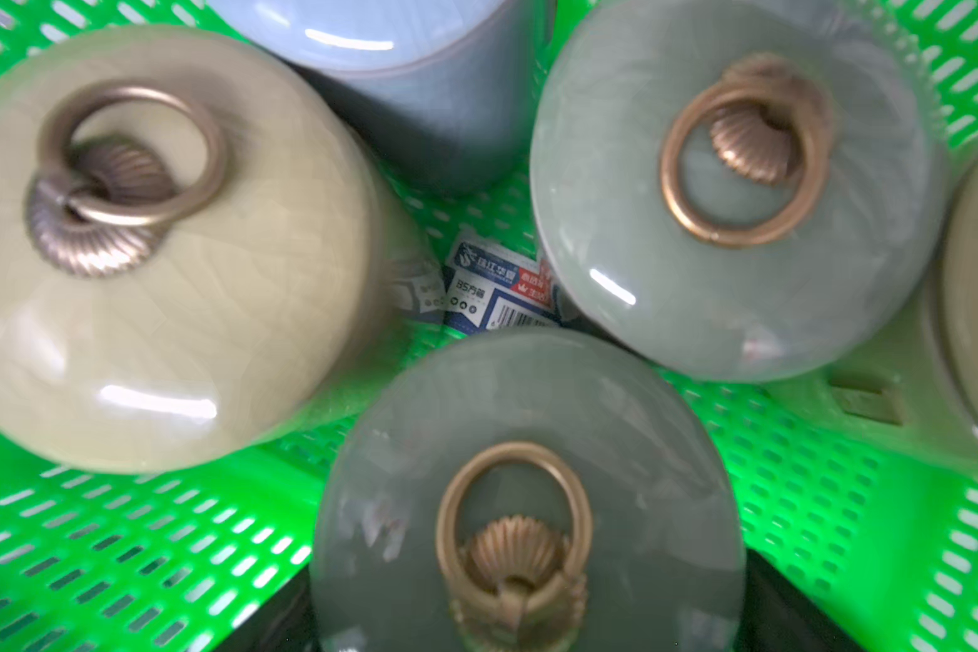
- If fog creeps into the image from the bottom edge, which of the pale blue-grey tea canister near (416, 40) or the grey-green tea canister near (741, 155) is swallowed first?
- The grey-green tea canister.
- Would a block dropped immediately to the image-left of the grey-green tea canister near (741, 155) crowd the space between the grey-green tea canister near (741, 155) and the pale blue-grey tea canister near (416, 40)?
- Yes.
- If the grey-green tea canister near (741, 155) and the pale blue-grey tea canister near (416, 40) were packed into a tray keeping their left-to-right order from the photo, which end would the grey-green tea canister near (741, 155) go in, left or right?
- Right.
- If this picture were rotated 90 degrees clockwise, which of the pale blue-grey tea canister near (416, 40) or the grey-green tea canister near (741, 155) would be further left?
- The grey-green tea canister.
